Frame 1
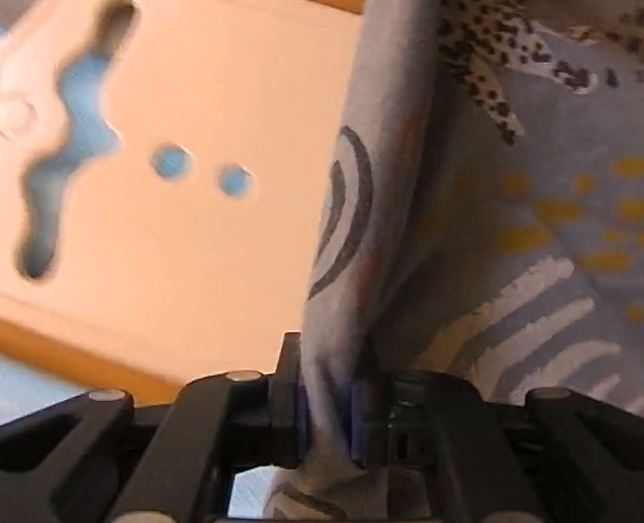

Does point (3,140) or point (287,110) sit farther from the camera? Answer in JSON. {"estimate": "point (287,110)"}
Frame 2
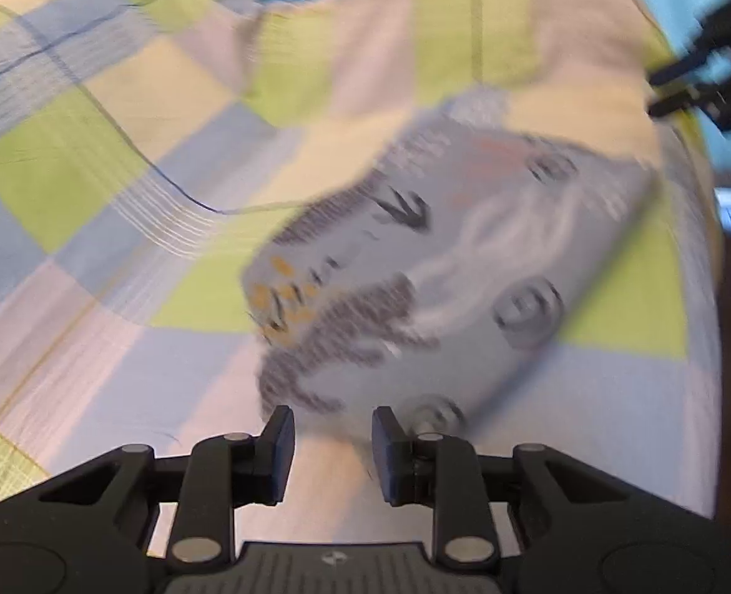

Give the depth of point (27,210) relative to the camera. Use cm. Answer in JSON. {"estimate_cm": 38.3}
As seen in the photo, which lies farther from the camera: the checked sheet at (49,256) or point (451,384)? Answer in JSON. {"estimate": "checked sheet at (49,256)"}
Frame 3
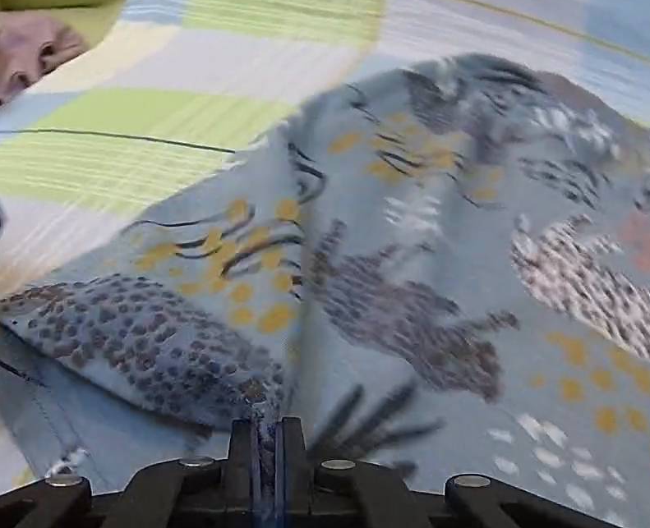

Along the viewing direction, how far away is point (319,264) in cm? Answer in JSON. {"estimate_cm": 22.8}
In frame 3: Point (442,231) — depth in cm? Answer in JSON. {"estimate_cm": 24.8}
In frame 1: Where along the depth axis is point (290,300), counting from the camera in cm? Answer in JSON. {"estimate_cm": 50.7}
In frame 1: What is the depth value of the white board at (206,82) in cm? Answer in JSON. {"estimate_cm": 50.8}
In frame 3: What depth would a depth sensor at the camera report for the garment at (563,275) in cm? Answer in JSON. {"estimate_cm": 23.0}
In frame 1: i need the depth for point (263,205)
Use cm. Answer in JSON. {"estimate_cm": 51.1}
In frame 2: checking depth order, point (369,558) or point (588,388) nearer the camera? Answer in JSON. {"estimate": "point (369,558)"}
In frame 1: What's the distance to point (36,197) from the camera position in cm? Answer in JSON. {"estimate_cm": 46.2}
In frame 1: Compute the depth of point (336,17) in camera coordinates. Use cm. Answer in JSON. {"estimate_cm": 52.4}
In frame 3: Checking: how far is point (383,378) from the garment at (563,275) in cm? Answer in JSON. {"estimate_cm": 9.3}
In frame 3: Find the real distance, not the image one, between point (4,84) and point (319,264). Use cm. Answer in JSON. {"estimate_cm": 34.5}
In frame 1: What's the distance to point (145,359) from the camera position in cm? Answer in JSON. {"estimate_cm": 49.3}
